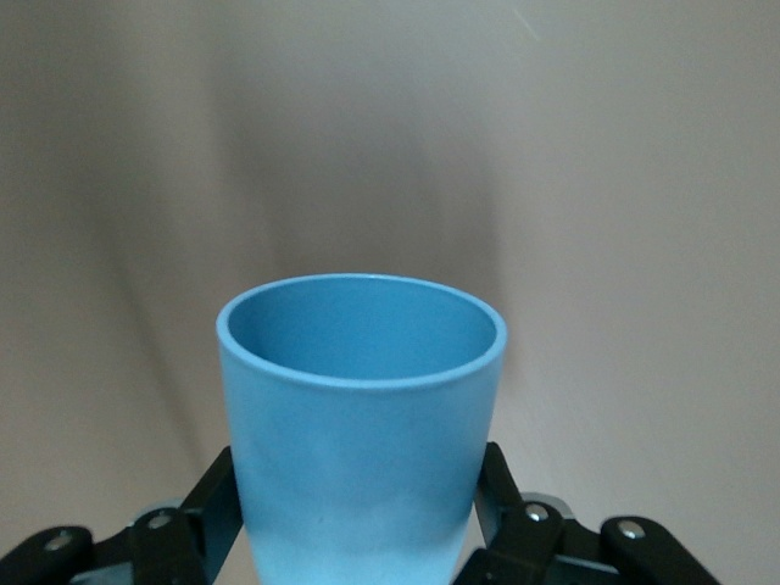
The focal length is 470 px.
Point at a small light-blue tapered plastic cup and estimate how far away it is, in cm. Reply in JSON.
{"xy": [385, 474], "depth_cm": 9.8}
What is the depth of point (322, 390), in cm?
9.1
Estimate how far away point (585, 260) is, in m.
0.210
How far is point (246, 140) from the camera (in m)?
0.228
